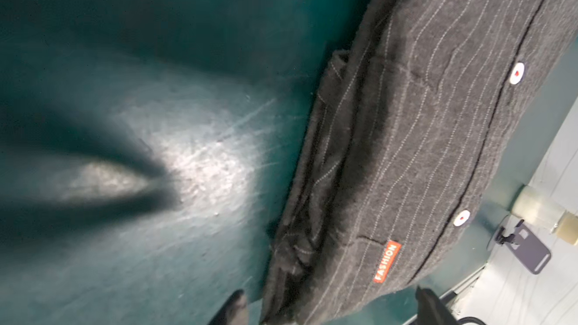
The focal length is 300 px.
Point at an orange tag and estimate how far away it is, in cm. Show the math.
Location: (393, 247)
Opposite edges: (376, 282), (395, 241)
Size in the image = √((395 − 376)² + (282 − 241)²) = 45 px
Real size ≈ 2.3 cm
Depth = focal length × real size / size in the image = 300 × 2.3 / 45 = 15.3 cm
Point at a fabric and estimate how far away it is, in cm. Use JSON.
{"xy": [478, 4], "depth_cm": 11.6}
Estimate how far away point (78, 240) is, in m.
0.086
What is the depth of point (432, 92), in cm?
12.3
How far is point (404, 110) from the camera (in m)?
0.117
